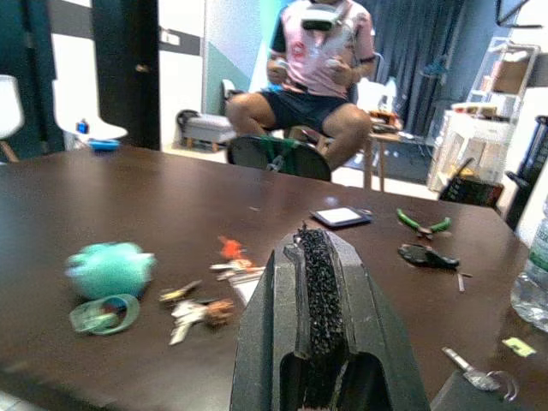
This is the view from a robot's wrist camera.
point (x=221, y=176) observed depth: 81.8 cm
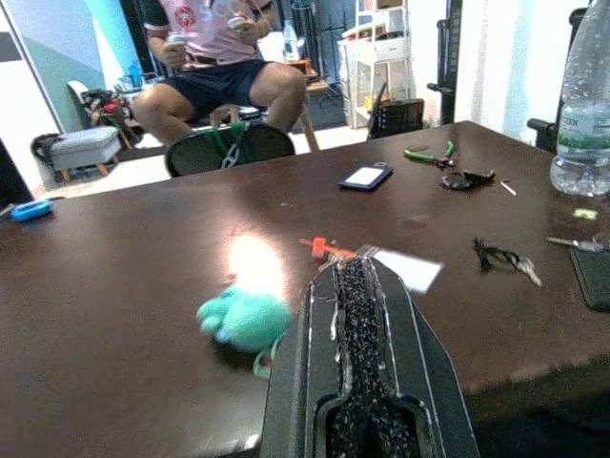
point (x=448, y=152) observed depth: 75.2 cm
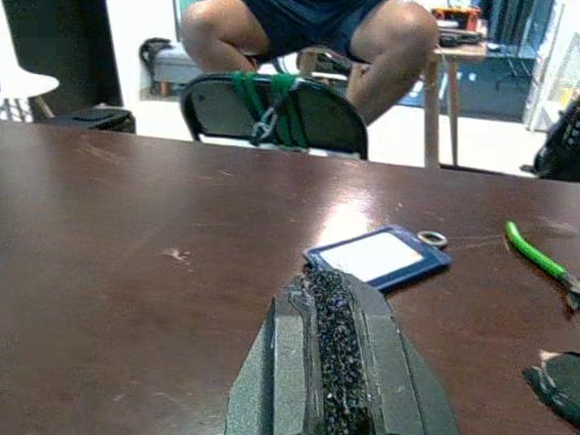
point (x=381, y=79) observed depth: 105.6 cm
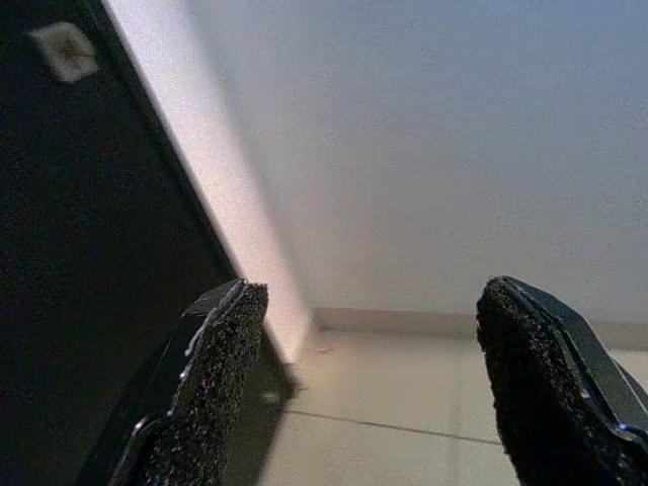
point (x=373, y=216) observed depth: 83.0 cm
